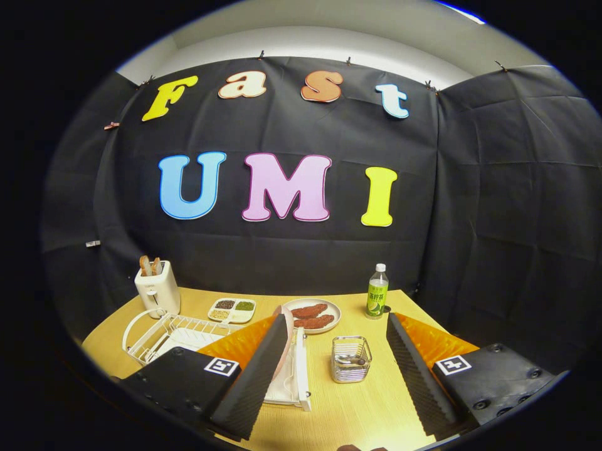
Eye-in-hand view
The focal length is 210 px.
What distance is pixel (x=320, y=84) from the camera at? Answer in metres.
0.776
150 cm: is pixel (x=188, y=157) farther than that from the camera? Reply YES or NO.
NO
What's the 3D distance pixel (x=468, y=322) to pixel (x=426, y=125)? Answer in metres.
1.199
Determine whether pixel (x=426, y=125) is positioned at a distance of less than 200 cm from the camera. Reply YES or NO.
YES
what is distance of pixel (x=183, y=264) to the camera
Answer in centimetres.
77.1
